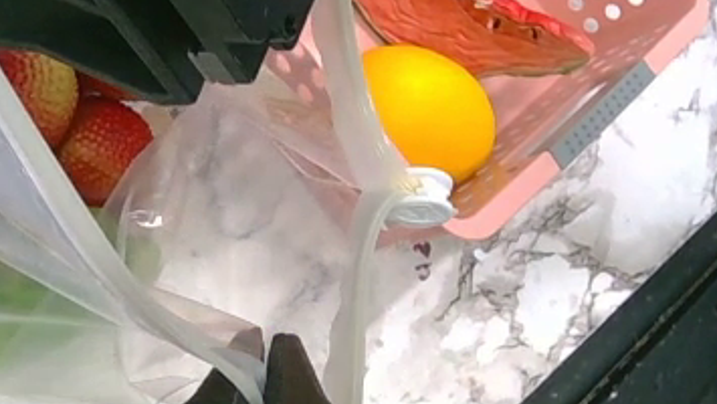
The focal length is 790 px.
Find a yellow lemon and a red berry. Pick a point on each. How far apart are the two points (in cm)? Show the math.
Yellow lemon: pixel (435, 110), depth ≈ 33.3 cm
Red berry: pixel (108, 134), depth ≈ 31.1 cm
Difference in the image plane ≈ 13.3 cm
Depth difference = 33.3 - 31.1 = 2.2 cm
Straight-line distance = sqrt(difference in the image plane^2 + depth difference^2) = sqrt(13.3^2 + 2.2^2) = 13.5 cm
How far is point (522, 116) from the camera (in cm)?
42.0
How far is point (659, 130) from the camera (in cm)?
47.7
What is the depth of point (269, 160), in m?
0.37
